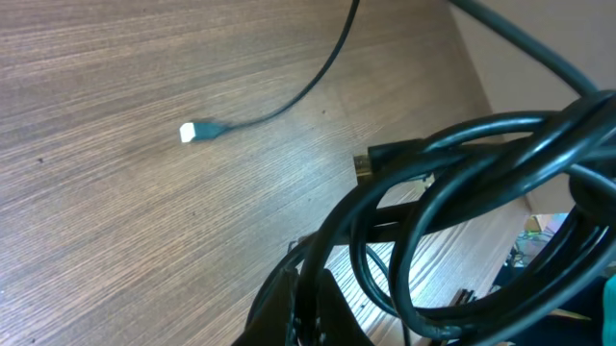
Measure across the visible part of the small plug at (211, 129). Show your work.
True size ≈ 5.6 cm
Opposite edges: (180, 133), (229, 127)
Size in the image = sqrt((229 - 180)^2 + (133 - 127)^2) = 49 px
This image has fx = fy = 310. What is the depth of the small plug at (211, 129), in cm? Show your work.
Distance = focal length * true size / size in the image = 310 * 5.6 / 49 = 35.4 cm
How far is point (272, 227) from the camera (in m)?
0.385
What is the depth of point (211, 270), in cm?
33.5
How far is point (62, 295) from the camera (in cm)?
26.2
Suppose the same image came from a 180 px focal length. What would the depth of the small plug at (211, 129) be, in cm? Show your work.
Distance = focal length * true size / size in the image = 180 * 5.6 / 49 = 20.6 cm
